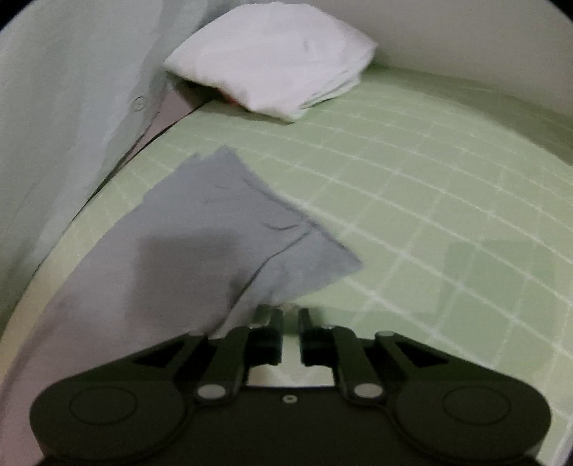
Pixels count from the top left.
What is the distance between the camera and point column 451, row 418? 4.1 cm
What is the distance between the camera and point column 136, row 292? 21.4 cm
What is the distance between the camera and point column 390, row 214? 19.1 cm
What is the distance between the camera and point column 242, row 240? 21.4 cm
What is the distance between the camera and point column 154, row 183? 32.5 cm
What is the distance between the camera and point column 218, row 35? 34.4 cm
